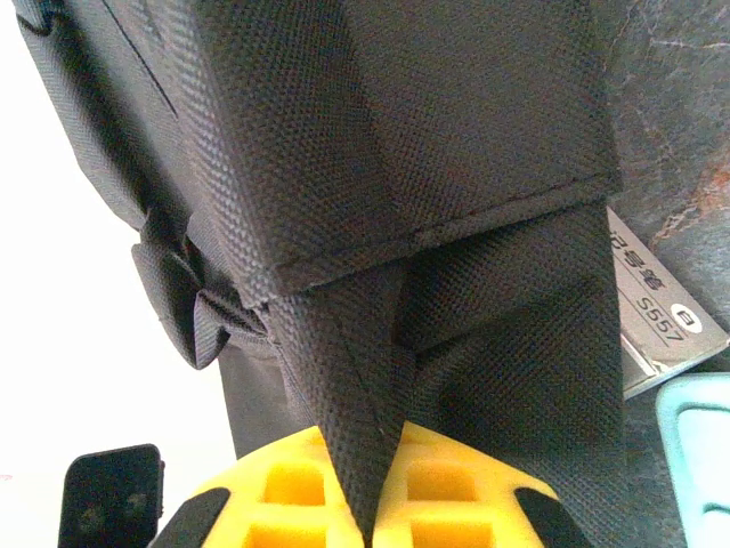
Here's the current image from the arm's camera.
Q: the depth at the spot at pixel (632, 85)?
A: Roughly 13.2 centimetres.
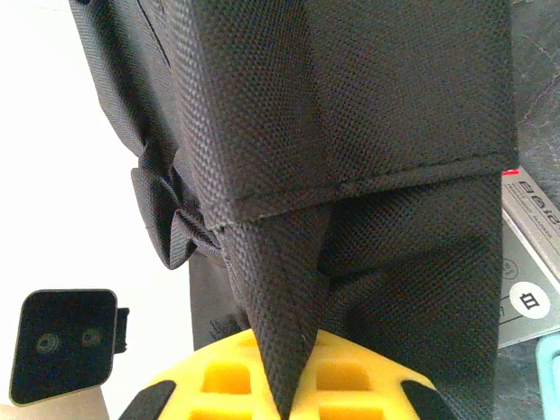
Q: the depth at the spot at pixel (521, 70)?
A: Roughly 15.6 centimetres.
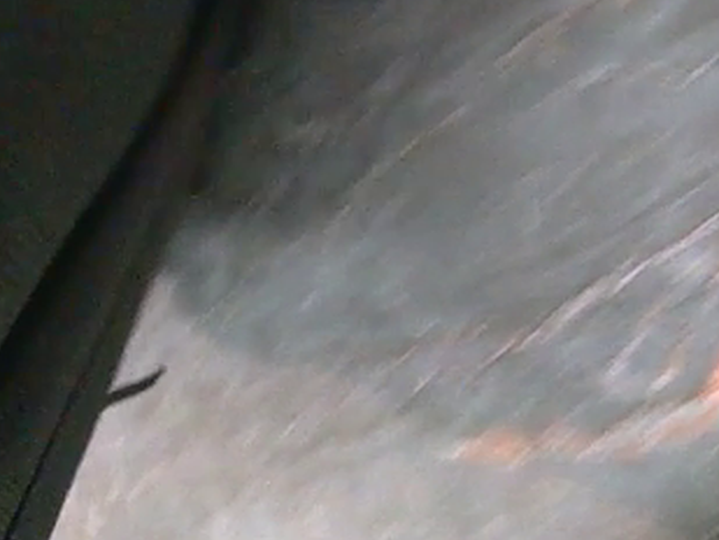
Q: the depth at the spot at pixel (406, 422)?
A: Roughly 29.1 centimetres.
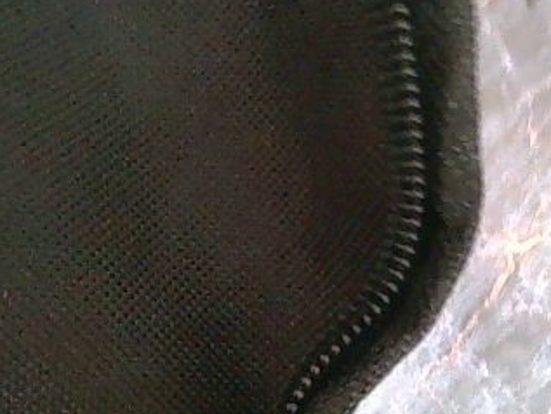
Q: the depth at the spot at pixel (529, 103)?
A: Roughly 24.7 centimetres.
